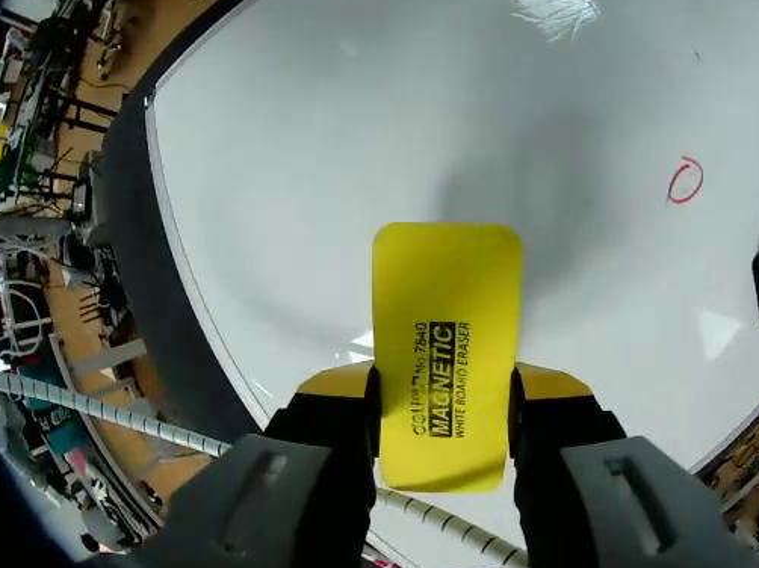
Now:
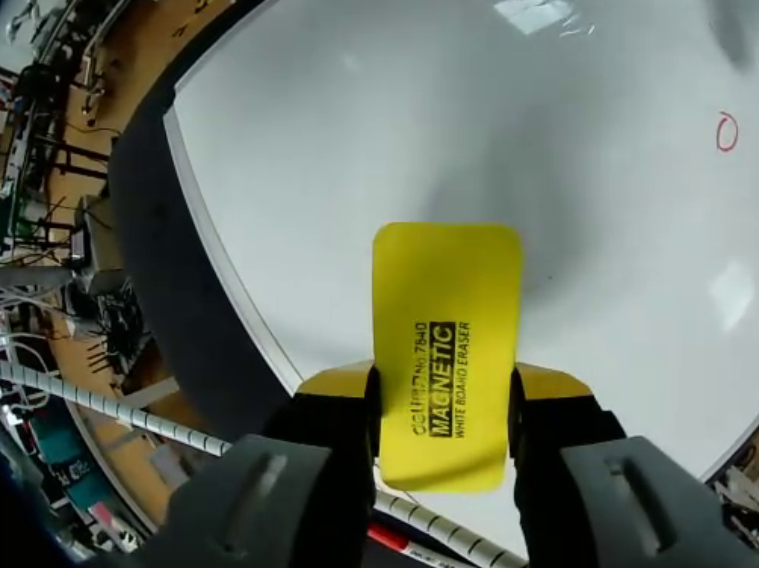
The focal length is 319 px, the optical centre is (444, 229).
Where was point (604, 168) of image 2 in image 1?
[508, 212]
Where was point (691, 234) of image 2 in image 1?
[608, 292]
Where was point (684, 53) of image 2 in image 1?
[651, 84]
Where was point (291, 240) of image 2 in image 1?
[226, 243]
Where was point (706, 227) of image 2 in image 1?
[631, 286]
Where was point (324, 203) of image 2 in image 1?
[251, 215]
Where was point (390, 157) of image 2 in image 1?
[304, 181]
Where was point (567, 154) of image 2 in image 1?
[469, 194]
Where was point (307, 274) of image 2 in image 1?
[236, 273]
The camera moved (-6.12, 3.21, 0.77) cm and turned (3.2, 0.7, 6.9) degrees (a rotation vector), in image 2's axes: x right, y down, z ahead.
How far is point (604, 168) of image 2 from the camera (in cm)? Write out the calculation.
Match in image 1: (508, 212)
Lens distortion: too large to triangulate
Depth ≈ 17.0 cm
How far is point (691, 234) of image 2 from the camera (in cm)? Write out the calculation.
Match in image 1: (608, 292)
Lens distortion: too large to triangulate
Depth ≈ 16.4 cm
